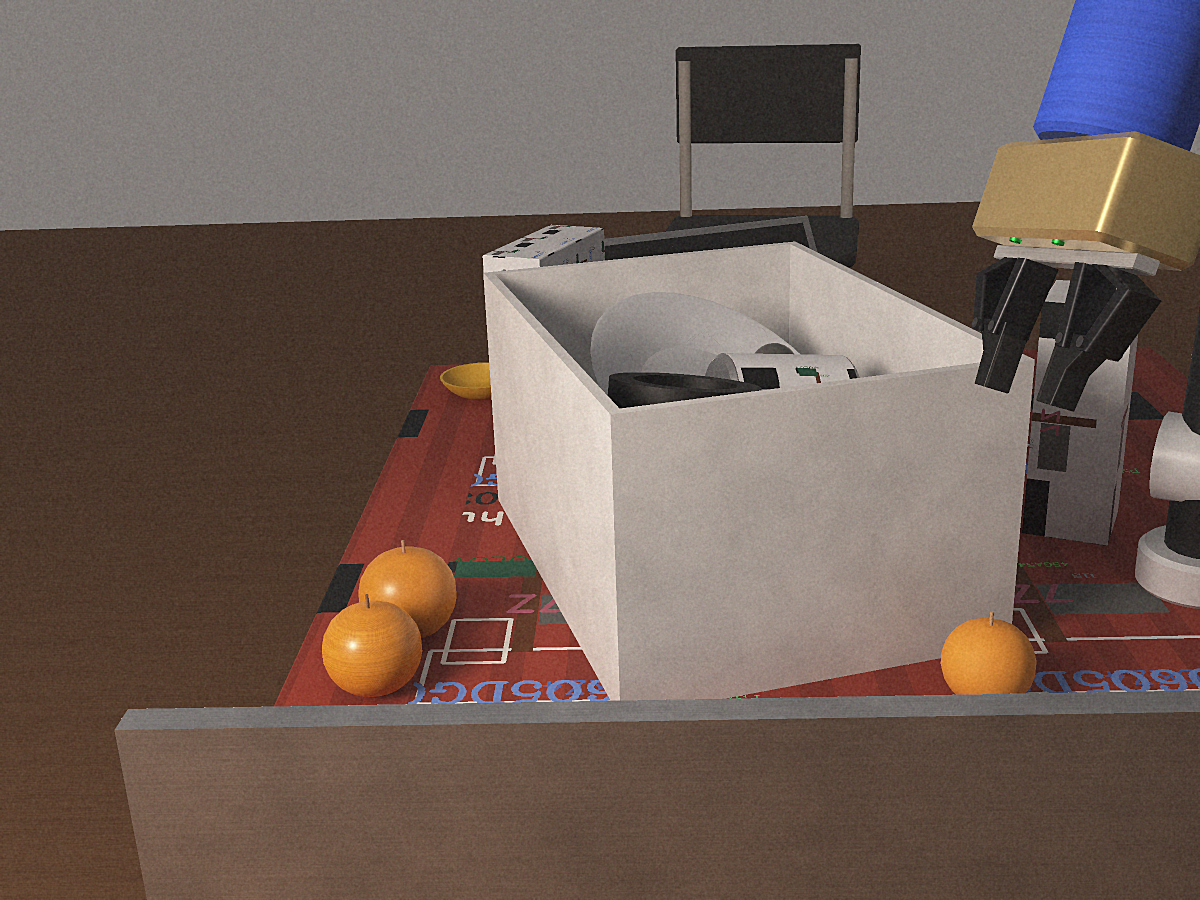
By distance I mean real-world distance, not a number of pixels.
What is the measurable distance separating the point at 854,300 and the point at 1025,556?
25.8cm

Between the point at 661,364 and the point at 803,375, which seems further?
the point at 661,364

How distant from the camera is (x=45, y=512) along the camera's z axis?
9.385 ft

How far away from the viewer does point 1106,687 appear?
3.072 ft

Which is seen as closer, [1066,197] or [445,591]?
[1066,197]

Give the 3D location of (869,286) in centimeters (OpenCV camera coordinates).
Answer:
(22.3, -13.6, 112.0)

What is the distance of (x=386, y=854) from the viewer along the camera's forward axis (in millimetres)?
720

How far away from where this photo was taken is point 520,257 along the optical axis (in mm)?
1282

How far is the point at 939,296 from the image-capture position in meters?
4.230

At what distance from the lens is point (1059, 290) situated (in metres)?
1.127

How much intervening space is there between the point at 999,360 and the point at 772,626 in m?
0.393

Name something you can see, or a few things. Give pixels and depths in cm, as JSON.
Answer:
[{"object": "box", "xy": [1077, 444], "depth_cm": 112.5}]

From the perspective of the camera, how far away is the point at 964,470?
0.930 meters

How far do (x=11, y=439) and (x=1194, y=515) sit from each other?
2.948 m

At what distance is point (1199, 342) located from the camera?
1.013 meters

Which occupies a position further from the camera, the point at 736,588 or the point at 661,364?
the point at 661,364

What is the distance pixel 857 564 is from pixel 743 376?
0.182m

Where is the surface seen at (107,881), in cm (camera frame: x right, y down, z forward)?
(-63.0, 55.2, 172.8)
